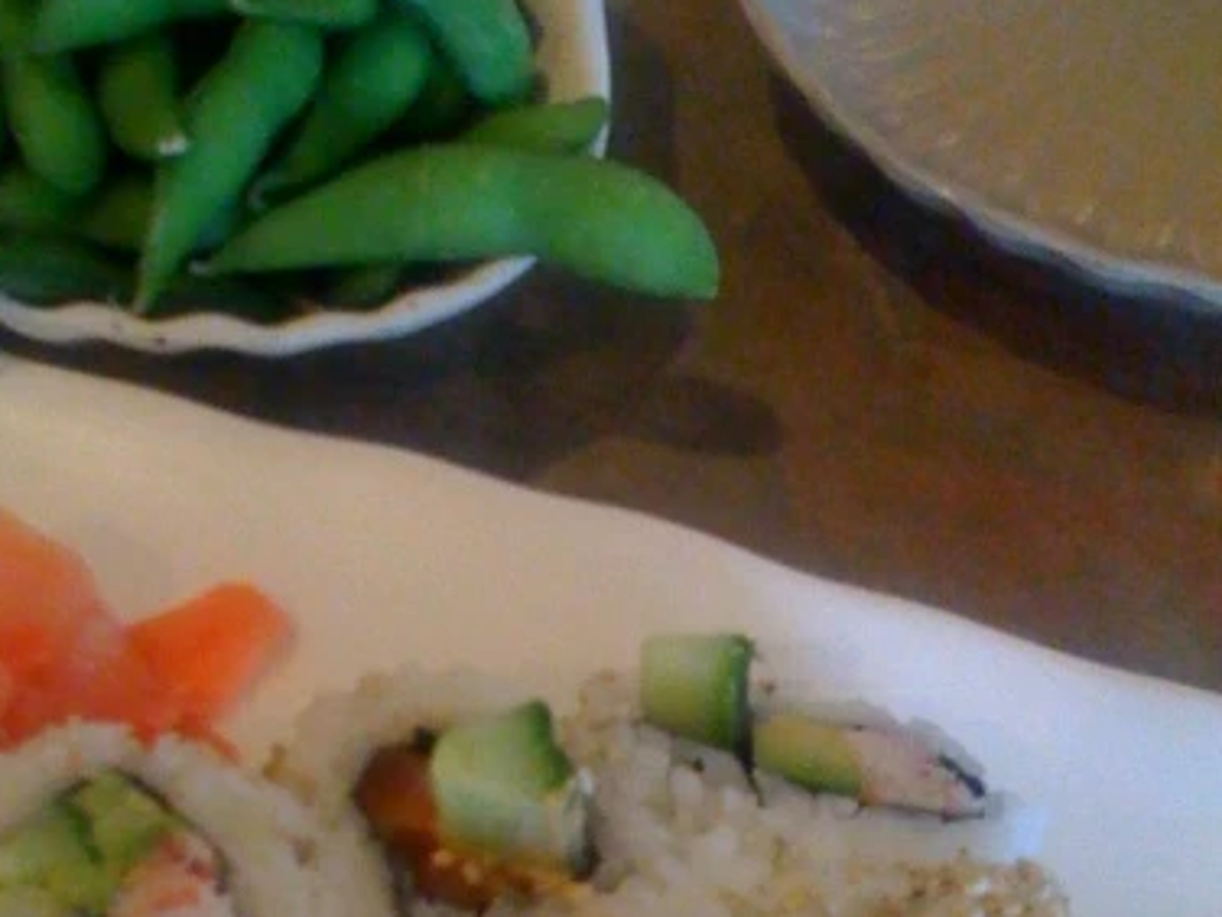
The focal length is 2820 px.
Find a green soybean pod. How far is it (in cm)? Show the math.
Location: (489, 219)
Opposite edges: (248, 225), (703, 225)
Span in the image = 703 − 248 = 455 px
Physical span ≈ 5.0 cm
Distance = focal length × physical span / span in the image = 2820 × 5.0 / 455 = 31.0 cm
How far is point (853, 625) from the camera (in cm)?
30.2
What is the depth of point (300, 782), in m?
0.28
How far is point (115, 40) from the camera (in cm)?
31.2
